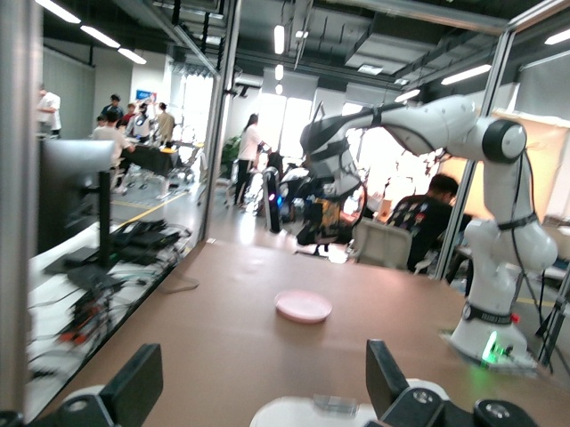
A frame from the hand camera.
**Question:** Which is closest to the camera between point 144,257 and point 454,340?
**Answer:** point 454,340

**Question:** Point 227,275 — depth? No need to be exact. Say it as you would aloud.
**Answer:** one thousand two hundred ninety-five millimetres

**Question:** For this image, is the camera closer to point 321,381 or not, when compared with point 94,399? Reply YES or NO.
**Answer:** NO

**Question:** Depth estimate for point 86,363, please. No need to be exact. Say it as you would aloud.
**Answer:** seven hundred twelve millimetres

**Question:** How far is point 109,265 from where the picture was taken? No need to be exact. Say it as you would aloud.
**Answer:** one thousand one hundred forty-nine millimetres

